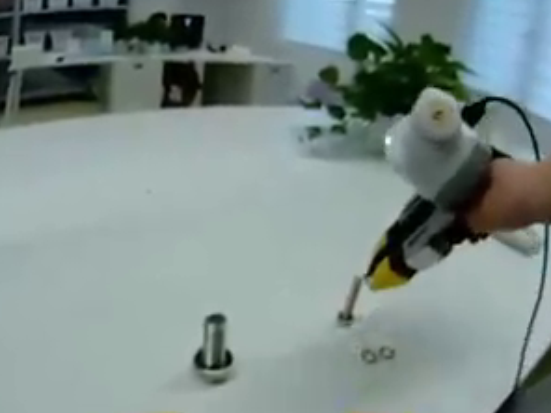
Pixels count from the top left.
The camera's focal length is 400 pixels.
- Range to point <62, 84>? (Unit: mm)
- 4182 millimetres
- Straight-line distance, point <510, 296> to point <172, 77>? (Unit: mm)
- 3666 millimetres
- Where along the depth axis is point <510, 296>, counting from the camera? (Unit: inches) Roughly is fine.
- 20 inches
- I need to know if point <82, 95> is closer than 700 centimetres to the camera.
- yes
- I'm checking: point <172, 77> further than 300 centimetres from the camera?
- yes
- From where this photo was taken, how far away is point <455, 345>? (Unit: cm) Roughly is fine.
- 41 centimetres
